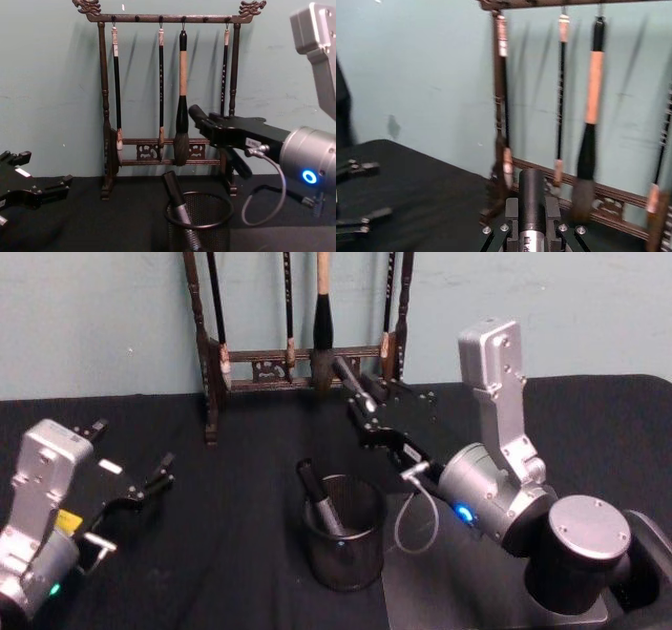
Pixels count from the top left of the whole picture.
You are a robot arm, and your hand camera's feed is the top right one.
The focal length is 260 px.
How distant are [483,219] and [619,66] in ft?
1.015

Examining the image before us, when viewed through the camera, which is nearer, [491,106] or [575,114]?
[575,114]

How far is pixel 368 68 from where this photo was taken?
0.748 m

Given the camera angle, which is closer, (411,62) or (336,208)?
(336,208)

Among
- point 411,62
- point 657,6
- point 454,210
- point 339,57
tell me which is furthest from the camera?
point 339,57

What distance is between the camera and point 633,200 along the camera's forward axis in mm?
311

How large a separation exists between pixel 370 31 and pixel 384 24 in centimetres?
7.7

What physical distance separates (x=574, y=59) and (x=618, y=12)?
3.22 inches

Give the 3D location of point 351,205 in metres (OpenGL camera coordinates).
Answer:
(-0.285, -0.148, -0.502)

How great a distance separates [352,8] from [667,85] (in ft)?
2.508

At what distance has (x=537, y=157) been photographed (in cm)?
46.2

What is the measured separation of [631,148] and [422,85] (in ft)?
1.537

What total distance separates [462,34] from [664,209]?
425mm

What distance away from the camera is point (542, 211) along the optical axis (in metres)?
0.152

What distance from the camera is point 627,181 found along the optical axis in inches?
14.56

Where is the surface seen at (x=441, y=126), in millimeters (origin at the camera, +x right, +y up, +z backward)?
(-145, -1, -616)

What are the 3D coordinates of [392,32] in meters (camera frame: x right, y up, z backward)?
(-0.261, 0.221, -0.622)

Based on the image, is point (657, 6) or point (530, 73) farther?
point (530, 73)

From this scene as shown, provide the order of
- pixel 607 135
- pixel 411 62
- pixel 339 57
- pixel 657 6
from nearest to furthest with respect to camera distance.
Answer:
pixel 657 6 < pixel 607 135 < pixel 411 62 < pixel 339 57

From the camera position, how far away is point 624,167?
366 millimetres

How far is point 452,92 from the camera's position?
1.822ft

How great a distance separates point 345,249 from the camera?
404mm

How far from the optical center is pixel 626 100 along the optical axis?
0.335m
